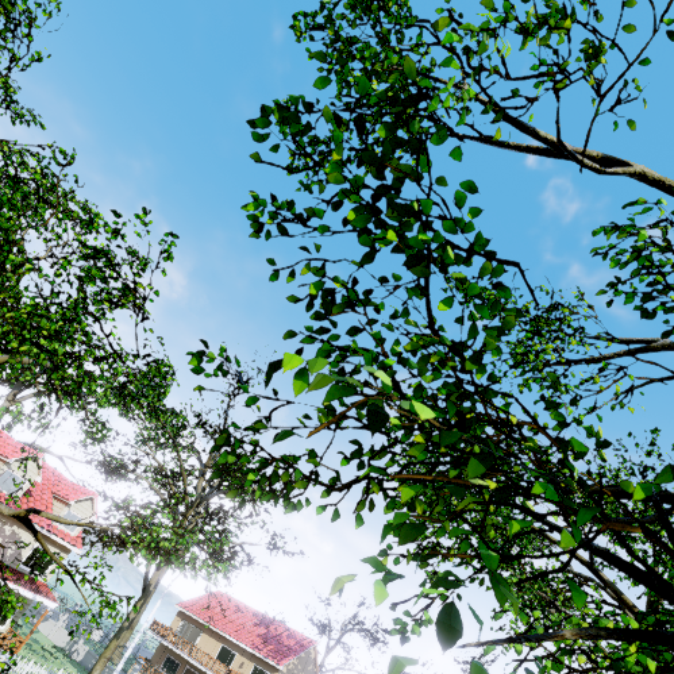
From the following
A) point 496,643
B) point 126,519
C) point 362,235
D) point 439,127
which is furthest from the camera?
point 126,519

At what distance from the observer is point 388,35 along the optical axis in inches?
401

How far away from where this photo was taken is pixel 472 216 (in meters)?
2.40

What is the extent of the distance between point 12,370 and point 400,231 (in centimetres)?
605

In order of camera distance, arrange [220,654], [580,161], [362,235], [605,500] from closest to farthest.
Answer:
[362,235], [580,161], [605,500], [220,654]

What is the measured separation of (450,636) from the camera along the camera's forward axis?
45.1 inches

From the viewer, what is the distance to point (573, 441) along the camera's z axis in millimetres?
1621

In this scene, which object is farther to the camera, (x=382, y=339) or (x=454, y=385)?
(x=382, y=339)

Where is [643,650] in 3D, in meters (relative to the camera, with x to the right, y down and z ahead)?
(2.53, 2.60, 3.57)

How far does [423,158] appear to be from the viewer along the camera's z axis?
95.4 inches

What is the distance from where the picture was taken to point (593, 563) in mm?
31412

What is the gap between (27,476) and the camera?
24.1 meters

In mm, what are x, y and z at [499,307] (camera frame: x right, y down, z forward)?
(840, -149, 2309)

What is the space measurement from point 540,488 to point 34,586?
1247 inches

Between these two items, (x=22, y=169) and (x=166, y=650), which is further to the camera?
(x=166, y=650)

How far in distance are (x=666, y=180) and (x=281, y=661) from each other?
143 feet

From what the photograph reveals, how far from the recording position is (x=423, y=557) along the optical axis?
1.58m

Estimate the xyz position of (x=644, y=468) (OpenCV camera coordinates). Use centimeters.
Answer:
(2050, 883, 2947)

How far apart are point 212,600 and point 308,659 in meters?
12.0

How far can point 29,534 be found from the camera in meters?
24.3

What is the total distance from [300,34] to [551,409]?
595 inches

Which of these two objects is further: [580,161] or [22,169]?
[22,169]

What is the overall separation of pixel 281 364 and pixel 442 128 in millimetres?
1532
